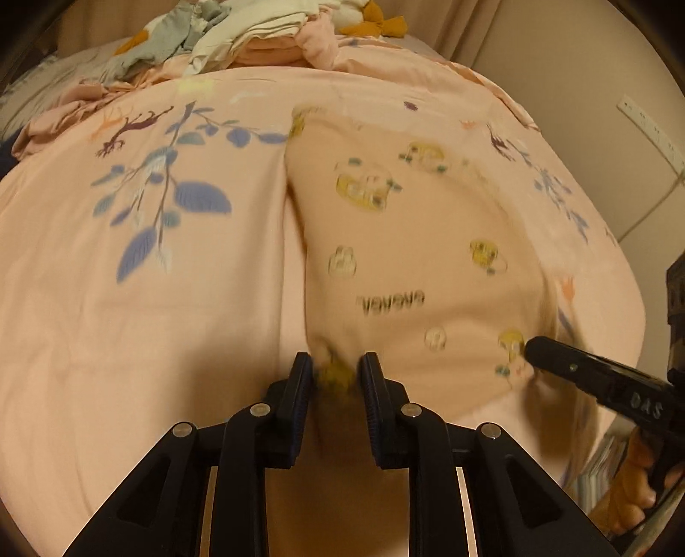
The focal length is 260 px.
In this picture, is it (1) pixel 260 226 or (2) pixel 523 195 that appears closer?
(1) pixel 260 226

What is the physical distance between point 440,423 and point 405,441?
1.2 centimetres

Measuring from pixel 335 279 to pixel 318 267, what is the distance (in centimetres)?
1.3

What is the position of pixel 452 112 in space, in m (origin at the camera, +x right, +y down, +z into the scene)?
(0.212, -0.353, 0.390)

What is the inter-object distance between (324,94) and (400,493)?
1.390ft

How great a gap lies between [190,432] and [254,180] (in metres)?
0.169

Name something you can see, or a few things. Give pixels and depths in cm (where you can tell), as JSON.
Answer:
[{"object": "pink floral bedsheet", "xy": [150, 300], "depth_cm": 11.3}, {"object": "power strip", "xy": [650, 133]}, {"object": "small pink garment", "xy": [410, 266], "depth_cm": 12.9}]

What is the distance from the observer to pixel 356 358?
11.2 cm

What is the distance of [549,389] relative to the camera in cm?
13.7

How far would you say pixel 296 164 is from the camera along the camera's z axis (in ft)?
0.519

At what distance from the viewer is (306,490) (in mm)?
87

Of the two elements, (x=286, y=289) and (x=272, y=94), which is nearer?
(x=286, y=289)

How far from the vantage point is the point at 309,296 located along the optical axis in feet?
0.423

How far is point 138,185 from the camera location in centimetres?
15.2

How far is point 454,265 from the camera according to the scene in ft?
0.443

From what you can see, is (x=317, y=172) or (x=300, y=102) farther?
(x=300, y=102)

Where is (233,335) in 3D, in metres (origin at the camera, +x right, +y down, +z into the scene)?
(-0.051, 0.019, 0.114)

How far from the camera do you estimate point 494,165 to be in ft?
0.970
